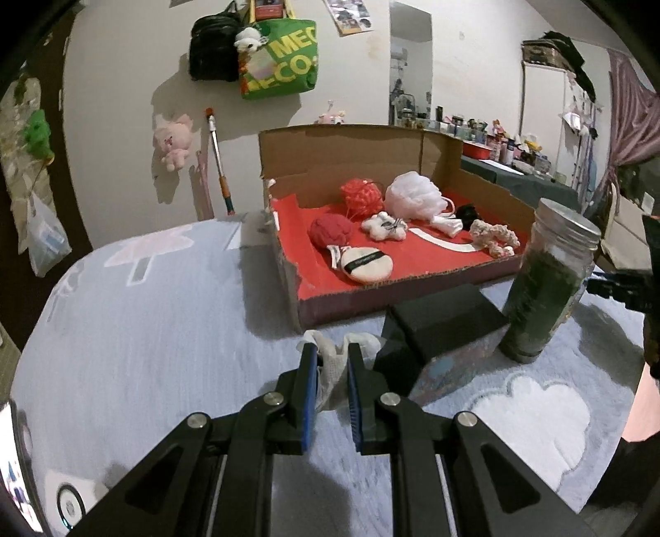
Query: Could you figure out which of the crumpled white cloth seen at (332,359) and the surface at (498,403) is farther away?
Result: The surface at (498,403)
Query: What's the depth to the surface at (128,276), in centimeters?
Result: About 25.3 centimeters
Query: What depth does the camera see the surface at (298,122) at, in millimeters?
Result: About 1030 millimeters
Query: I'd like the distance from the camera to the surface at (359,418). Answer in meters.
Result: About 0.074 meters
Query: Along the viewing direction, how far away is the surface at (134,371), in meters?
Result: About 0.156 meters
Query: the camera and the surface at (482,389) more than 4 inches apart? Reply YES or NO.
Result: YES
